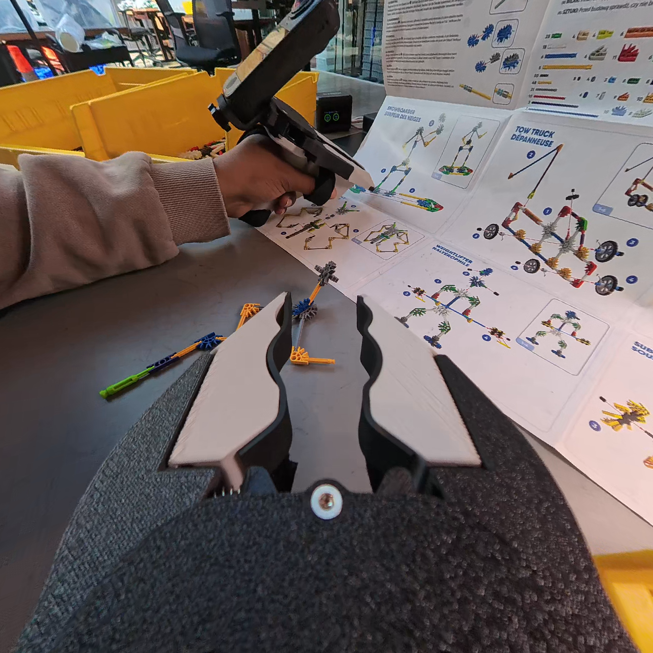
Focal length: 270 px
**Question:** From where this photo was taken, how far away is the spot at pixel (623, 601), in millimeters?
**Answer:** 91 millimeters

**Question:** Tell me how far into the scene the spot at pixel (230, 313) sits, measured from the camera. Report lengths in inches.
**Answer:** 9.9 inches

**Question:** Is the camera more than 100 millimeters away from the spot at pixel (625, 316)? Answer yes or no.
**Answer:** yes

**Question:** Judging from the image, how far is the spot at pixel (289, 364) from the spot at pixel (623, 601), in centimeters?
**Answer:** 18.8 centimeters

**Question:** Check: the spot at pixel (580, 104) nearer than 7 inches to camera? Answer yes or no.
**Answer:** no

